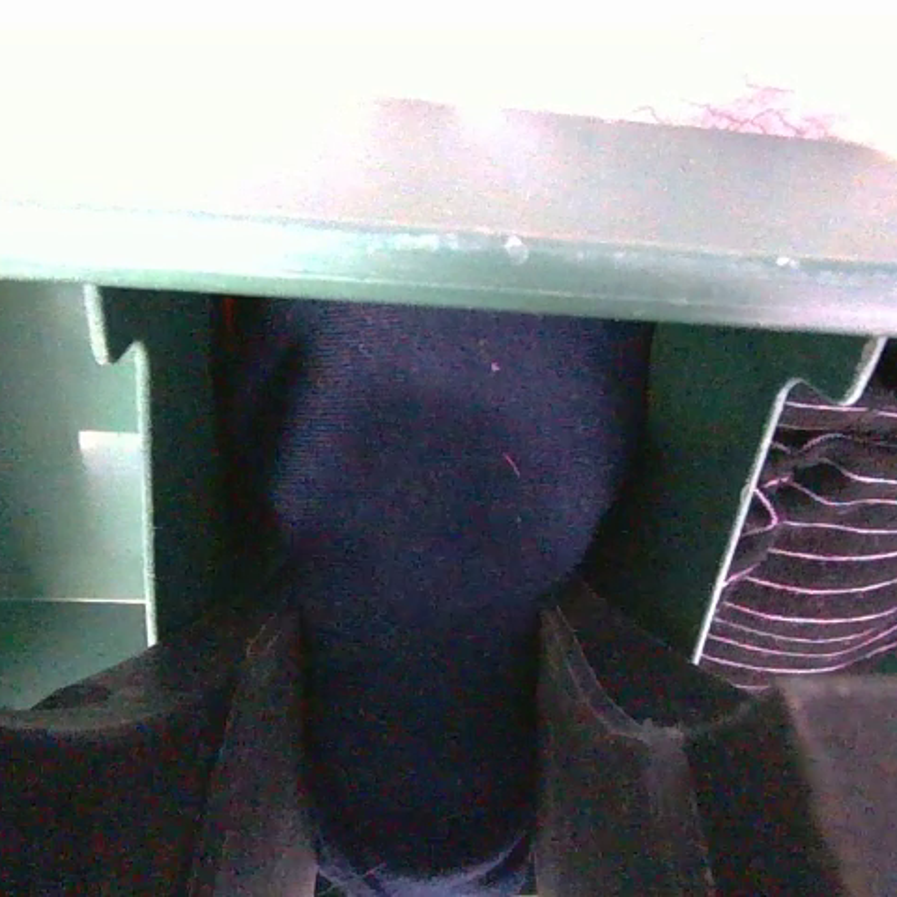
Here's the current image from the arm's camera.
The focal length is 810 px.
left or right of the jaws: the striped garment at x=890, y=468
Right.
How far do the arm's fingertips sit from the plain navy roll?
6.0 cm.
